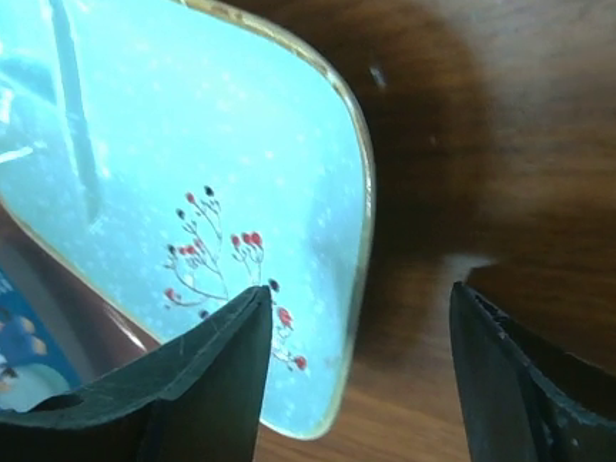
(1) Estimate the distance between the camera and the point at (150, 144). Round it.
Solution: 0.20 m
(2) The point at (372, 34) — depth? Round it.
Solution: 0.13 m
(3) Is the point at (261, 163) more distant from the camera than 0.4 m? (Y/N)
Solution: N
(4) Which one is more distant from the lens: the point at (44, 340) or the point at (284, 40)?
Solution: the point at (44, 340)
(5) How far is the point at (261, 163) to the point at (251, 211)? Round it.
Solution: 0.02 m
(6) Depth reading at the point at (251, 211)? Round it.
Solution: 0.18 m
